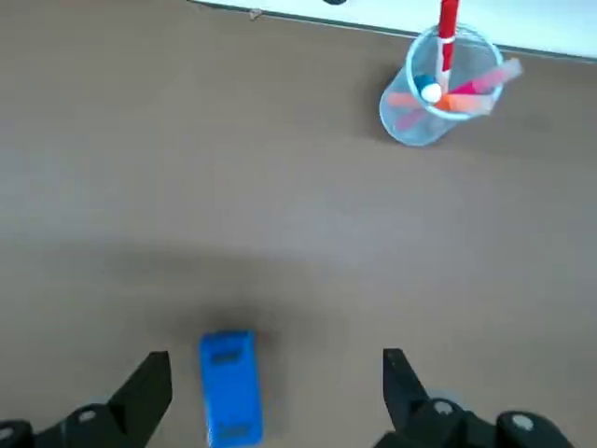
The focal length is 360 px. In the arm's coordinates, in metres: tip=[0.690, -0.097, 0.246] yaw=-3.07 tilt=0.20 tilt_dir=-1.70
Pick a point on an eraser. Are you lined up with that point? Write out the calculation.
Eraser: at (230, 386)
Where the gripper would land: (284, 293)
Error right in the picture ≈ -0.052 m
Error up in the picture ≈ -0.086 m
Picture right, in the arm's axes = (cos(yaw), sin(yaw)) = (cos(-3.07), sin(-3.07)) = (-0.997, -0.072)
Picture up, in the arm's axes = (-sin(yaw), cos(yaw)) = (0.072, -0.997)
Move = error right × picture right + error up × picture up = -0.052 × (-0.997, -0.072) + (-0.086) × (0.072, -0.997) = (0.046, 0.089) m
Goal = tip + move = (0.690, -0.097) + (0.046, 0.089) = (0.736, -0.008) m
Distance to move = √(0.046² + 0.089²) = 0.100 m
Lined up (within 0.02 m)? 0.100 ≥ 0.02, so no
